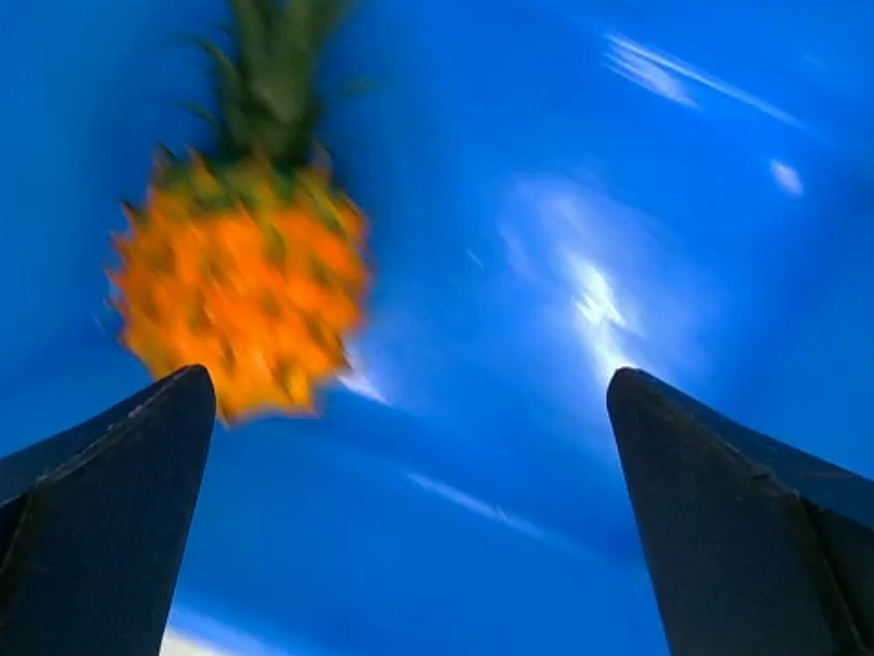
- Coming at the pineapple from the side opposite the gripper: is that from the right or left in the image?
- left
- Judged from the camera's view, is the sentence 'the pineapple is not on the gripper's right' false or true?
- true
